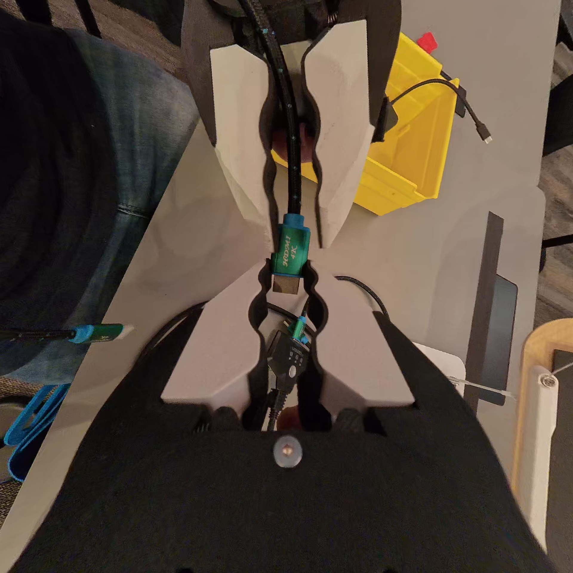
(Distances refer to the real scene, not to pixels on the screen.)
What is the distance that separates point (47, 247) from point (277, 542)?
349 mm

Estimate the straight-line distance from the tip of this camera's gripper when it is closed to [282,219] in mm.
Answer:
225

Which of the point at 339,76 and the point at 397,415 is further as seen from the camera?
the point at 339,76

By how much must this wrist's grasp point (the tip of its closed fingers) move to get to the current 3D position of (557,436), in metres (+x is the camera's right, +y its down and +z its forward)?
(0.266, 0.162, 0.083)

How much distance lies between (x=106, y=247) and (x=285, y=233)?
0.292 meters

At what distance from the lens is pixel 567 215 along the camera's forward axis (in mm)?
1875

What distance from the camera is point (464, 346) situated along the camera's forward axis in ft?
1.492

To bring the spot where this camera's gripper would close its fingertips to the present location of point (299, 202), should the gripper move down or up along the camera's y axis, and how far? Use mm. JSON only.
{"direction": "up", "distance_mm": 30}

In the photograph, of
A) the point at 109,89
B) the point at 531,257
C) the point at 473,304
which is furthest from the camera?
the point at 531,257

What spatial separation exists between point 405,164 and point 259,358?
1.484ft

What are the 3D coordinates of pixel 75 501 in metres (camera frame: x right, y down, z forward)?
(-0.040, 0.041, 0.046)

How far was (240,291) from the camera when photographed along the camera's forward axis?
0.104 m

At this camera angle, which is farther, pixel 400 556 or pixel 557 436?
pixel 557 436

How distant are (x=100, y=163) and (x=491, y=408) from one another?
0.747 m

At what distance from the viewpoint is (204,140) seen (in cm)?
33.6

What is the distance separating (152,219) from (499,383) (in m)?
0.674

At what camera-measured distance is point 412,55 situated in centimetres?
34.8

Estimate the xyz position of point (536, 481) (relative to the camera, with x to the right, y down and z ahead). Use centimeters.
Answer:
(23.3, 18.2, 22.4)

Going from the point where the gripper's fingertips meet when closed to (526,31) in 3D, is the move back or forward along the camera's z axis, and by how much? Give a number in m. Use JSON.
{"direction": "forward", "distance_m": 0.505}

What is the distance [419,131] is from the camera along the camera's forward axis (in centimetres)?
40.3

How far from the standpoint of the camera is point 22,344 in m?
0.274

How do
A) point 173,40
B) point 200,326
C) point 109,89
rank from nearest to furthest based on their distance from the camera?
point 200,326 → point 173,40 → point 109,89

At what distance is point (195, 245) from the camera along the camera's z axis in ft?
1.043

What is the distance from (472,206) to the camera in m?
0.504

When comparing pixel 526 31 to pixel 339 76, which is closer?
pixel 339 76

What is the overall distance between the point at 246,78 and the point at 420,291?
0.431m

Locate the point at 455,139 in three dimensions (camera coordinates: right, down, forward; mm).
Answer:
(360, -313, 512)
